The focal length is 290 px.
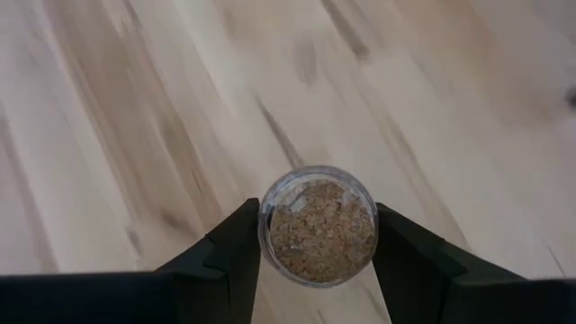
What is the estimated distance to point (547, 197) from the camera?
0.172 m

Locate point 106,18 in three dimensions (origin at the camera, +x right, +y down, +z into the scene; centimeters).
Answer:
(-12.7, -10.2, 20.1)

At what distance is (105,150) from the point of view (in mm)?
185

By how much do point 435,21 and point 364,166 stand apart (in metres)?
0.111

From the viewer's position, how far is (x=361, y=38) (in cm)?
19.3

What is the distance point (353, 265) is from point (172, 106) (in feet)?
0.511

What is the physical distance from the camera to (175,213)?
177mm

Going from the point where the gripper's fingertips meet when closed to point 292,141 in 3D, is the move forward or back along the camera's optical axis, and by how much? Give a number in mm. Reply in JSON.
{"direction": "forward", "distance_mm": 73}

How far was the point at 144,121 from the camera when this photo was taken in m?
0.187

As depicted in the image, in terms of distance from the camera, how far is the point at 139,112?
189 millimetres

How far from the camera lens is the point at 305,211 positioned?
8.7 cm

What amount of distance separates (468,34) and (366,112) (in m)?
0.088

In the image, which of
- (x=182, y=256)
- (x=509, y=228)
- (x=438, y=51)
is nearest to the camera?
(x=182, y=256)

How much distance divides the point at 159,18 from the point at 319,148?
14.3 centimetres

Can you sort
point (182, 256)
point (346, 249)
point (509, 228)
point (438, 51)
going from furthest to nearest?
point (438, 51) → point (509, 228) → point (346, 249) → point (182, 256)

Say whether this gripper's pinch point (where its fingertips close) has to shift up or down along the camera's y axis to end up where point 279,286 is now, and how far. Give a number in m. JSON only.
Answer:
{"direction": "down", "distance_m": 0.052}

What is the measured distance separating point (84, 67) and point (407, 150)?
0.220 m

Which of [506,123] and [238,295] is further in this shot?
[506,123]

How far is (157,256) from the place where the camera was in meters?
0.173

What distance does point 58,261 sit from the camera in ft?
0.571

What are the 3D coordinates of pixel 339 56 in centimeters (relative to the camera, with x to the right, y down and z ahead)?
(3.3, -7.1, 19.1)

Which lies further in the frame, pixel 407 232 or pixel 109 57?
pixel 109 57

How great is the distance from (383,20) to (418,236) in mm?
168

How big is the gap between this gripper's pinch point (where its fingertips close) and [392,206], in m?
0.083

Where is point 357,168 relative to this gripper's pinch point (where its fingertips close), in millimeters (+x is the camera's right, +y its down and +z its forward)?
(31, -16, 69)

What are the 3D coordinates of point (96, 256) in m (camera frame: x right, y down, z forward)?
(-0.116, 0.055, 0.174)

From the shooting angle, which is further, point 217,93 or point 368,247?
point 217,93
